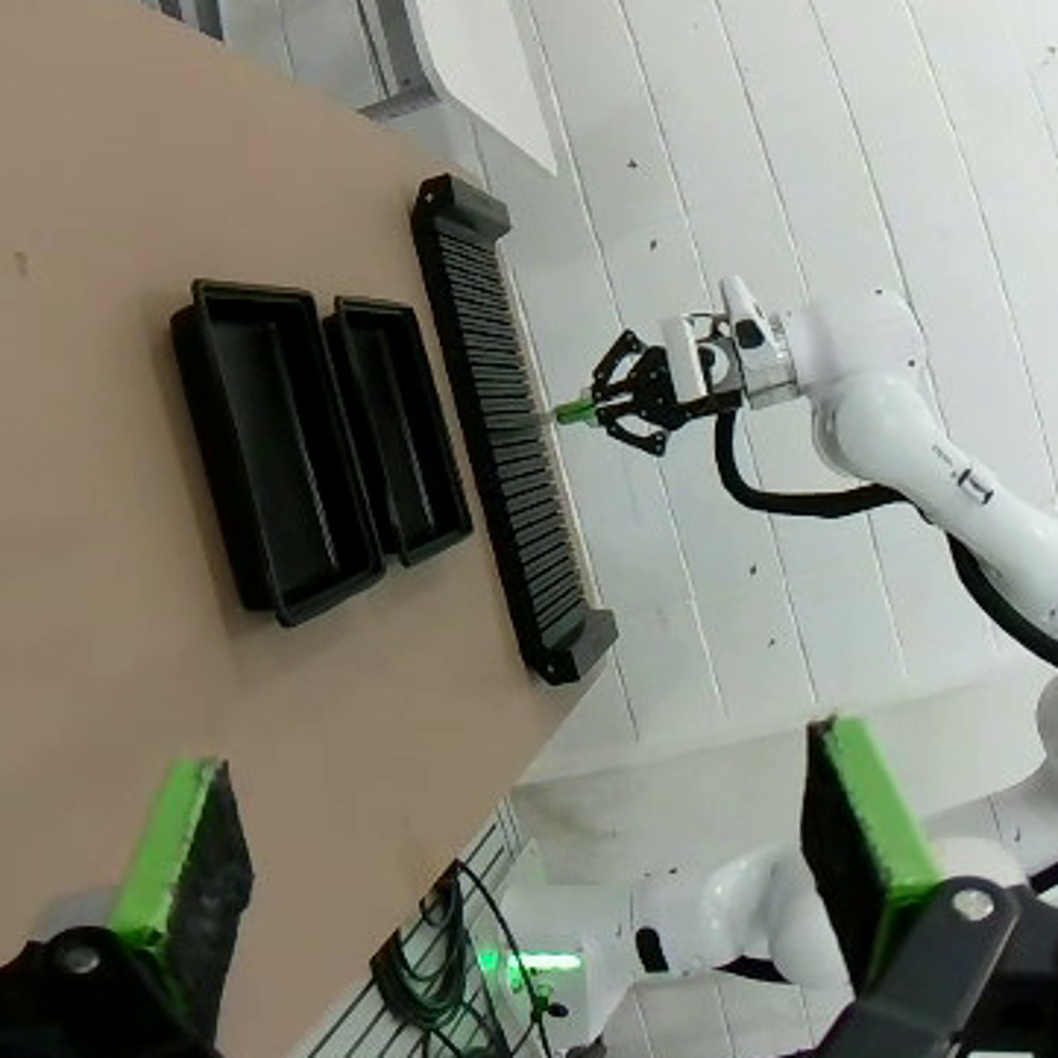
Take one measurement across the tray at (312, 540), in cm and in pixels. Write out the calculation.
Real span ≈ 19.0 cm
Edges: (233, 284), (319, 610)
Span in the image = √((319 - 233)² + (610 - 284)²) = 337 px
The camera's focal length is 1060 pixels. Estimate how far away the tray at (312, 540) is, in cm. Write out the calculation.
Distance from the camera = focal length · real span / span in the image = 1060 · 19.0 / 337 = 59.8 cm
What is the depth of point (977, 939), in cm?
8.6
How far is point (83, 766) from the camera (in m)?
0.399
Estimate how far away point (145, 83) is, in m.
0.576
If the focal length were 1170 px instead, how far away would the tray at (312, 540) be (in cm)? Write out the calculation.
Distance from the camera = focal length · real span / span in the image = 1170 · 19.0 / 337 = 66.0 cm
